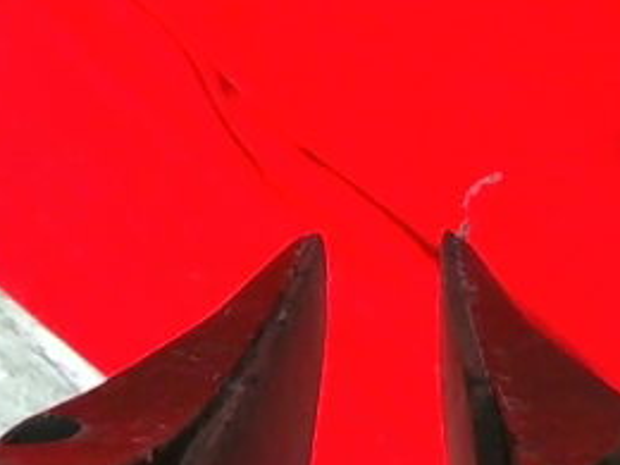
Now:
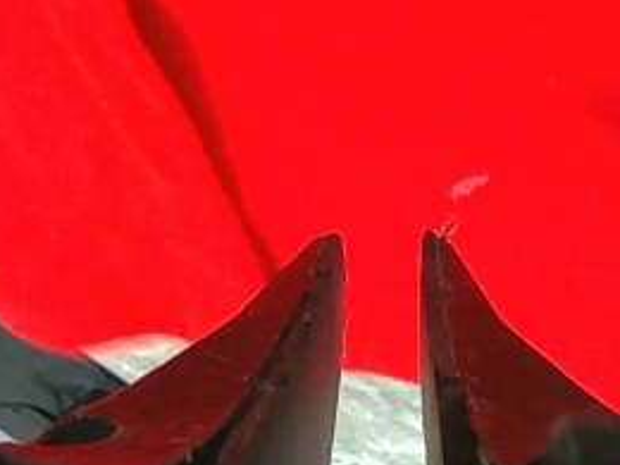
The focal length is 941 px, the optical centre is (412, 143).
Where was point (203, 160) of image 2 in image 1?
hidden
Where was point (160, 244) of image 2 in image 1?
out of view
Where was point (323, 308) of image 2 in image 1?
on the gripper
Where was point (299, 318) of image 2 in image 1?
on the gripper
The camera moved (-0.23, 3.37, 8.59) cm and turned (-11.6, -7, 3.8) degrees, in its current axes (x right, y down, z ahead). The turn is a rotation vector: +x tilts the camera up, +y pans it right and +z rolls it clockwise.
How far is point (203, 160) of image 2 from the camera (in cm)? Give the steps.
Same point in image 1: hidden, so can't triangulate
Depth ≈ 23.5 cm
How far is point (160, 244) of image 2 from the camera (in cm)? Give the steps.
Same point in image 1: out of view, so can't triangulate
Depth ≈ 27.6 cm
